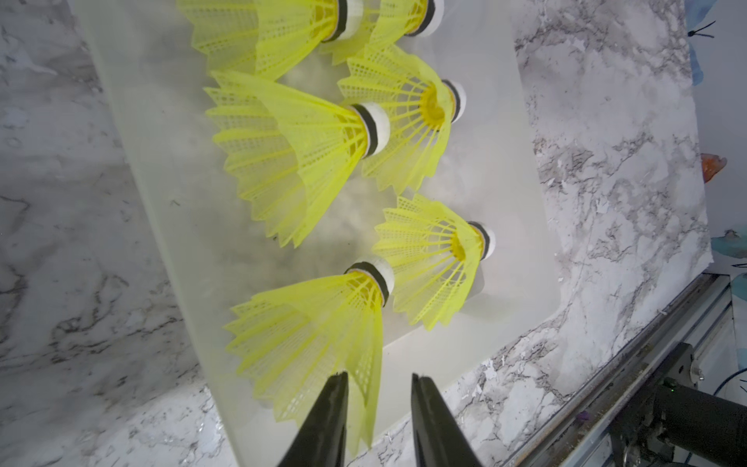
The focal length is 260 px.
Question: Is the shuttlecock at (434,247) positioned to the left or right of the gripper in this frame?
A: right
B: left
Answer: A

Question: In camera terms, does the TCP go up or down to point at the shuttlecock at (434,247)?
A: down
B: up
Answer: B

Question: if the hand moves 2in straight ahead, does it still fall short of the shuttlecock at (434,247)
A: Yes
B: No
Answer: A

